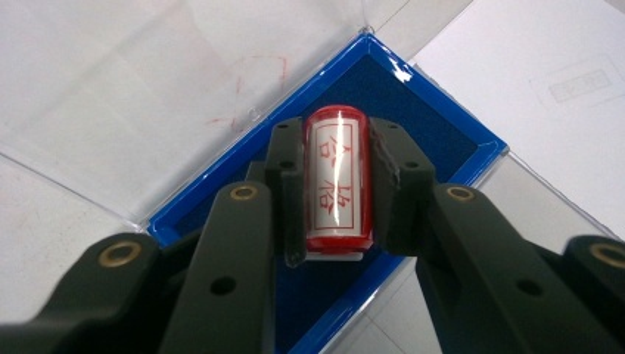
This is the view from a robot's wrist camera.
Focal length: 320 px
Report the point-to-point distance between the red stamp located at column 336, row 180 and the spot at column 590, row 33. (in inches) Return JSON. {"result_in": 6.7}
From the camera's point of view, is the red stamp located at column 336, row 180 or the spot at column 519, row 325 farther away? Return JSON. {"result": "red stamp located at column 336, row 180"}
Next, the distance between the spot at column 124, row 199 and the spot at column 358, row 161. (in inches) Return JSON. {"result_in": 4.4}
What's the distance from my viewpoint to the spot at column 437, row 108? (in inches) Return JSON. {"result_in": 5.6}
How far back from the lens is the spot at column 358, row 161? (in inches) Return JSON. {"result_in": 4.1}
